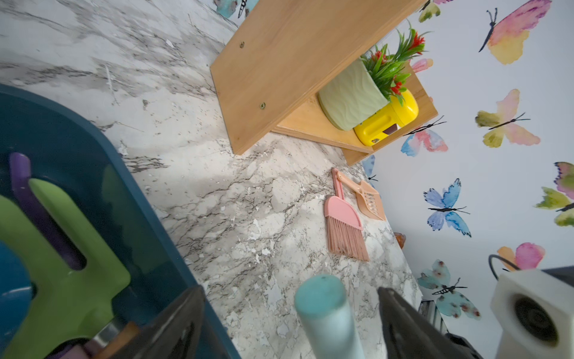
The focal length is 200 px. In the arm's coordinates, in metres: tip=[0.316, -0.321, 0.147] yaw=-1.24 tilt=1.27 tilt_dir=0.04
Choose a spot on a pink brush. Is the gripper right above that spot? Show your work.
Pink brush: pixel (345, 243)
Where the gripper would land: (219, 316)
Gap right in the image ≈ 0.242 m
Gap up in the image ≈ 0.133 m
Image right, in the arm's axes = (cos(yaw), sin(yaw)) = (cos(-1.24), sin(-1.24)) = (0.325, -0.946)
Image up, in the arm's axes = (-sin(yaw), cos(yaw)) = (0.946, 0.325)
Move = gap right × image right + gap up × image up = 0.242 × (0.325, -0.946) + 0.133 × (0.946, 0.325) = (0.204, -0.186) m
Target = tip + move = (0.316, -0.321) + (0.204, -0.186) = (0.520, -0.507) m
Length of the move = √(0.204² + (-0.186)²) = 0.276 m
Lined up (within 0.02 m)? 0.276 ≥ 0.02, so no
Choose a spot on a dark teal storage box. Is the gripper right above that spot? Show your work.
Dark teal storage box: pixel (74, 157)
Where the gripper would land: (219, 316)
Gap right in the image ≈ -0.113 m
Gap up in the image ≈ 0.076 m
Image right, in the arm's axes = (cos(yaw), sin(yaw)) = (cos(-1.24), sin(-1.24)) = (0.325, -0.946)
Image up, in the arm's axes = (-sin(yaw), cos(yaw)) = (0.946, 0.325)
Move = gap right × image right + gap up × image up = -0.113 × (0.325, -0.946) + 0.076 × (0.946, 0.325) = (0.035, 0.132) m
Target = tip + move = (0.316, -0.321) + (0.035, 0.132) = (0.351, -0.189) m
Length of the move = √(0.035² + 0.132²) = 0.137 m
Lined up (within 0.02 m)? 0.137 ≥ 0.02, so no
